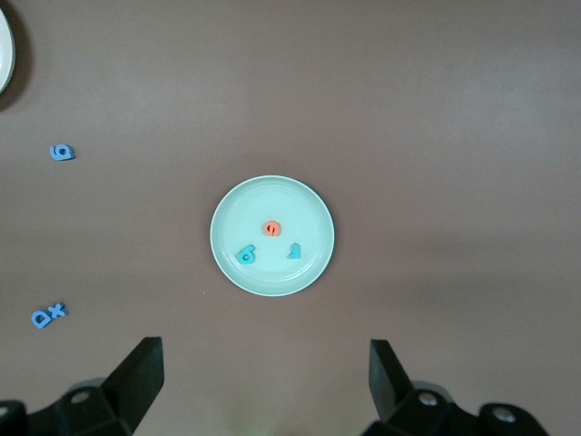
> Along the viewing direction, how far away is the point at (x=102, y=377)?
The depth is 64.6 centimeters.
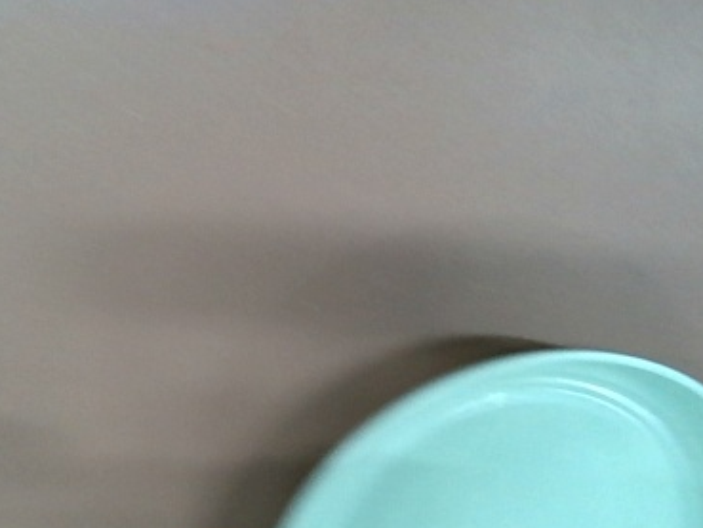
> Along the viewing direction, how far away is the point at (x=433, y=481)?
The depth is 26.7 centimeters.
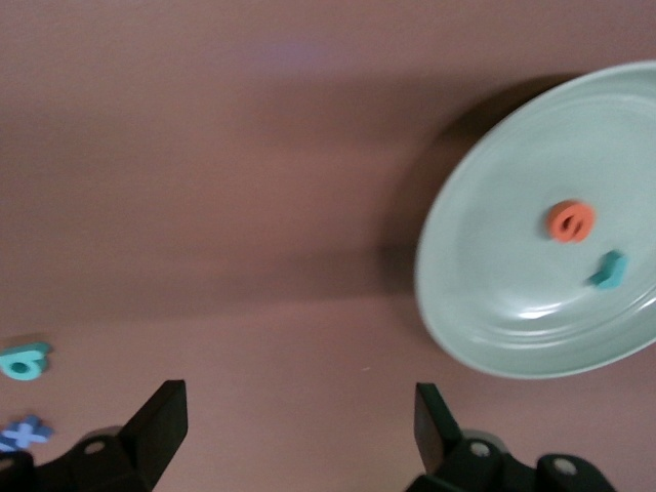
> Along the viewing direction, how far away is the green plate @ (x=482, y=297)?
The depth is 26.0 centimeters.
